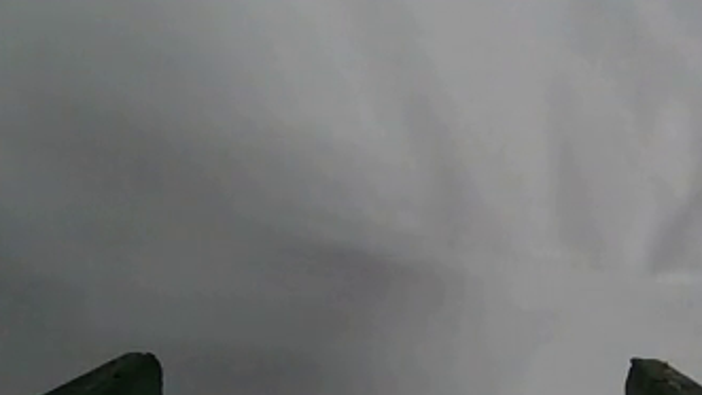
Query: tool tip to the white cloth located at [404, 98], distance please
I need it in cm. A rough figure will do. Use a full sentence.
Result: Measured from the fingertips, the white cloth is 8 cm away.
